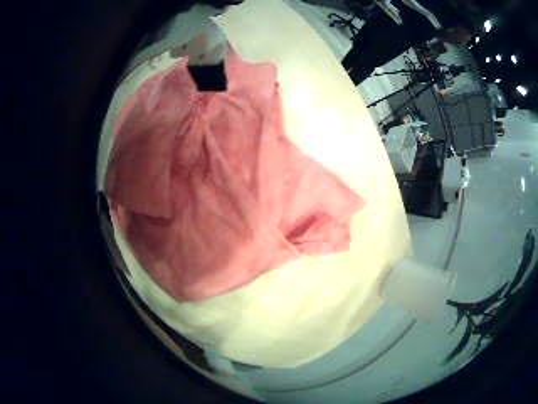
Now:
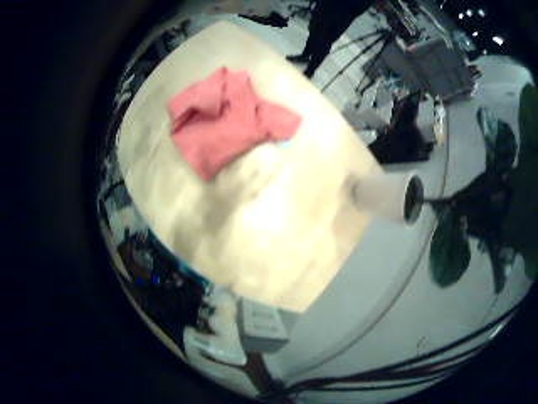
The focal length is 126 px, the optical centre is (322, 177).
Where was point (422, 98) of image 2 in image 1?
[448, 152]
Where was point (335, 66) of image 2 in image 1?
[365, 97]
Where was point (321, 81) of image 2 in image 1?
hidden
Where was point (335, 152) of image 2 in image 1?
[382, 244]
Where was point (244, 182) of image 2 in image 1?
[249, 302]
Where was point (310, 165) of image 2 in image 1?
[351, 270]
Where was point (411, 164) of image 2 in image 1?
[422, 218]
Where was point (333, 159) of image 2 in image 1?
[378, 253]
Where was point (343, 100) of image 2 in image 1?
hidden
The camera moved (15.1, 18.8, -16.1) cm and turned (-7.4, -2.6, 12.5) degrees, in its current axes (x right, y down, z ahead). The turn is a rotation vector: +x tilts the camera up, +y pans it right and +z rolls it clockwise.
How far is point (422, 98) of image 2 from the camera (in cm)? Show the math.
Match in image 1: (448, 152)
Lens distortion: too large to triangulate
Depth ≈ 102.2 cm
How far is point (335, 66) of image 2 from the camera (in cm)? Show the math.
Match in image 1: (365, 97)
Lens distortion: too large to triangulate
Depth ≈ 133.6 cm
